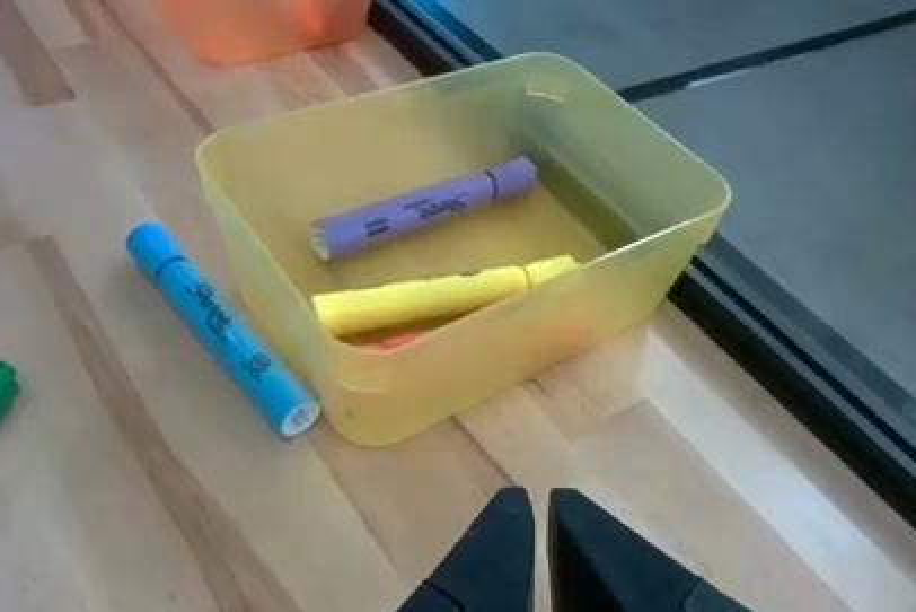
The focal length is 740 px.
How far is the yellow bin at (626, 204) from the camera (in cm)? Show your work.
Real size ≈ 13.7 cm
Opposite edges: (425, 79), (533, 371)
Apparent size = √((533 - 425)² + (371 - 79)²) = 311 px
Depth = focal length × real size / apparent size = 740 × 13.7 / 311 = 32.6 cm
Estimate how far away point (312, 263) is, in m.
0.334
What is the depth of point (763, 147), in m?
2.024
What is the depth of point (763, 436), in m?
0.310
